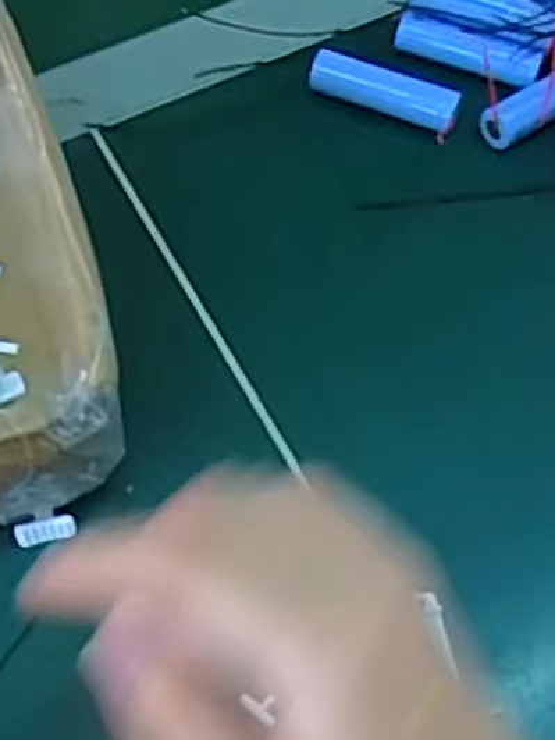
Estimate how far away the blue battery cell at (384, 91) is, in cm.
44.8
